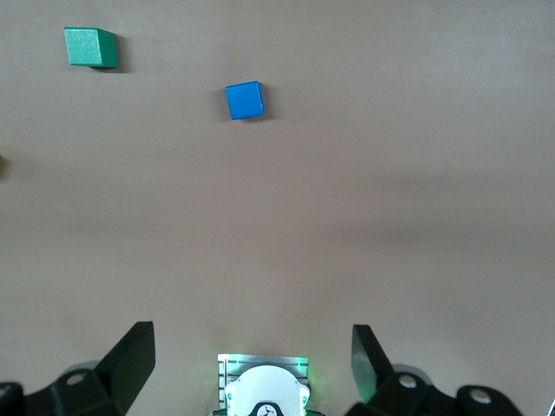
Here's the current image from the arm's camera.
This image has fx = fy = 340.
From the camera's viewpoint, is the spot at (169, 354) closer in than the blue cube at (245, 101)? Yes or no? no
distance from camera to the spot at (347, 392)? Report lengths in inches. 29.8 inches
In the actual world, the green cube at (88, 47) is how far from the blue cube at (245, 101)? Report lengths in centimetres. 23.4 centimetres
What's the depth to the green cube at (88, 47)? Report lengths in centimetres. 48.0 centimetres
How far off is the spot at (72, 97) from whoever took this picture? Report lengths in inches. 21.7 inches
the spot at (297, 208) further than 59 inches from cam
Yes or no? no
